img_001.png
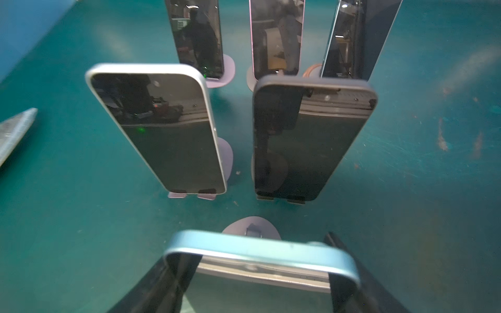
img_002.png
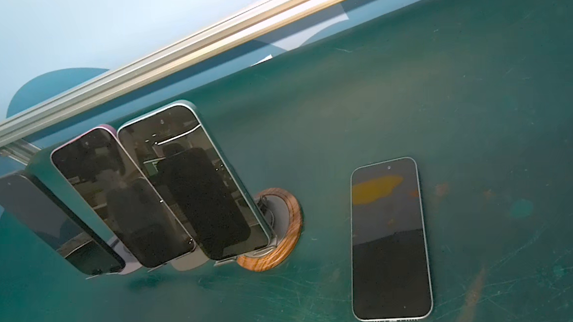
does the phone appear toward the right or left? right
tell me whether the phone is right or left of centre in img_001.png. left
